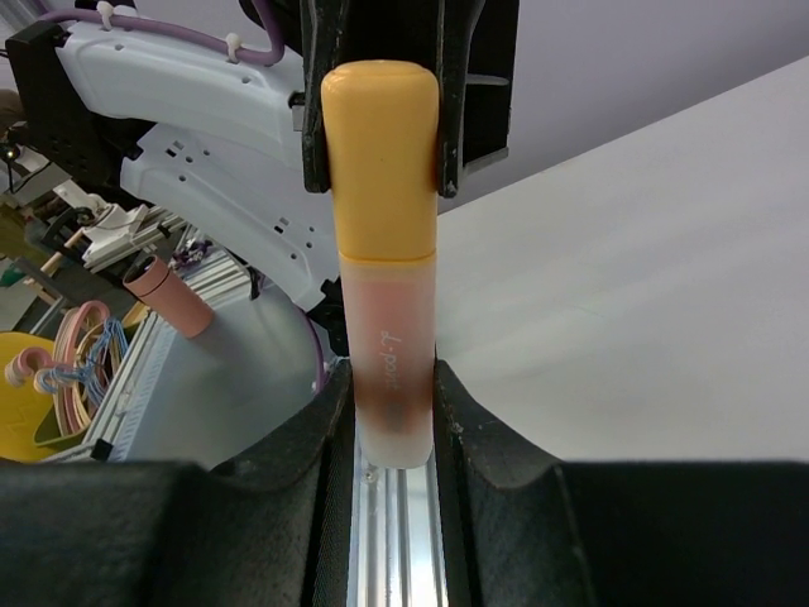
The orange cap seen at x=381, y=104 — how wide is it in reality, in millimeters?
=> 22 millimeters
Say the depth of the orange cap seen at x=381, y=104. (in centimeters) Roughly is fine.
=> 10 centimeters
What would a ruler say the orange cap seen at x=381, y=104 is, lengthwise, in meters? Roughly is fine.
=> 0.04 meters
